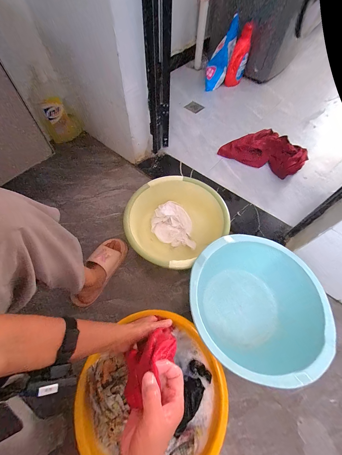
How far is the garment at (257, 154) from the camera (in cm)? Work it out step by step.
Endpoints: (228, 142), (300, 169)
Physical span ≈ 40.4 cm
Apparent span = √((300 − 228)² + (169 − 142)²) = 77 px
Focal length ≈ 190 px
Depth = focal length × physical span / apparent span = 190 × 40.4 / 77 = 99.7 cm
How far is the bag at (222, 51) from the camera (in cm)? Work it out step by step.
Endpoints: (235, 13), (210, 91)
Physical span ≈ 53.2 cm
Apparent span = √((235 − 210)² + (91 − 13)²) = 82 px
Depth = focal length × physical span / apparent span = 190 × 53.2 / 82 = 123.3 cm
